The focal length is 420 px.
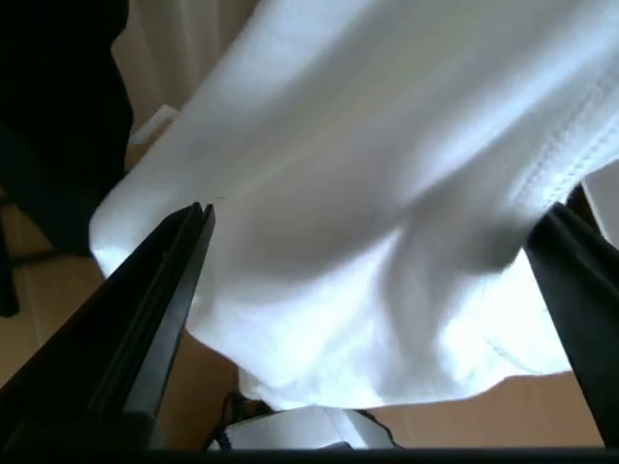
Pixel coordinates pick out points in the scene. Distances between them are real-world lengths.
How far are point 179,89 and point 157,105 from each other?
5.03 inches

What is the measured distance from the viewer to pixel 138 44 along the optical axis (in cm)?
88.8

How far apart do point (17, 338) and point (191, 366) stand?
1.320ft

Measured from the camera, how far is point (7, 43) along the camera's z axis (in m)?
0.306

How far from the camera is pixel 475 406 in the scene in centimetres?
118.2

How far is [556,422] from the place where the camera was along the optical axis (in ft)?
3.999

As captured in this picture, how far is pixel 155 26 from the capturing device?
0.840 m

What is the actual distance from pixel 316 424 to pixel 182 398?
1.220 ft

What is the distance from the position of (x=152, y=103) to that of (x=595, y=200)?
4.407ft

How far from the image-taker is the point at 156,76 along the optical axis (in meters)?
1.023

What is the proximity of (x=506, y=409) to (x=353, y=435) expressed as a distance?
59.3cm

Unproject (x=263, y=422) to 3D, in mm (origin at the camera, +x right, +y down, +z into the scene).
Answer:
(-91, 381, 849)

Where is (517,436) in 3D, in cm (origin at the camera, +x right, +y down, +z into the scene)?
(60.0, 59.0, 117.6)

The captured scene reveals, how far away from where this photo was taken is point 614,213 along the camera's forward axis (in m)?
1.250

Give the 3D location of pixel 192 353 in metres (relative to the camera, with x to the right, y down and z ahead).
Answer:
(-0.294, 0.308, 1.082)

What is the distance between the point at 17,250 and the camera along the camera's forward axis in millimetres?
1060

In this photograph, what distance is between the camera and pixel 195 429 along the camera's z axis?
103.6 centimetres
